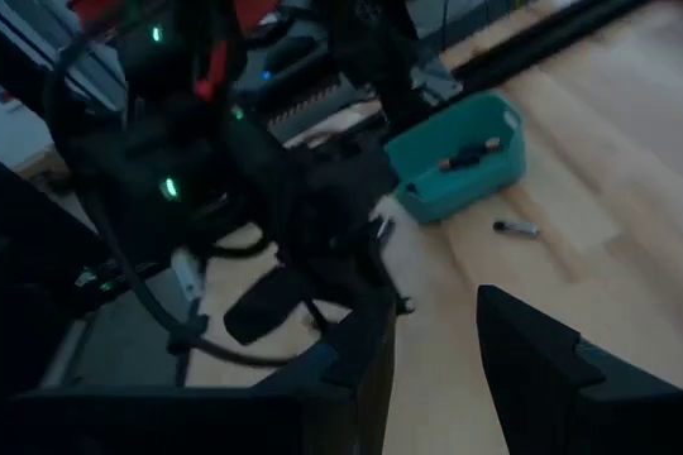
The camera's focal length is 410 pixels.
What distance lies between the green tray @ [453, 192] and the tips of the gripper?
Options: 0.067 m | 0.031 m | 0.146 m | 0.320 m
0.320 m
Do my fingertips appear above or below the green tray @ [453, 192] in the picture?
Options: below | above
below
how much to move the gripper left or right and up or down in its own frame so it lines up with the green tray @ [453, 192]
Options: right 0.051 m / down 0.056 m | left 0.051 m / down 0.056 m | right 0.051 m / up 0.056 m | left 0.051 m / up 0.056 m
right 0.051 m / down 0.056 m
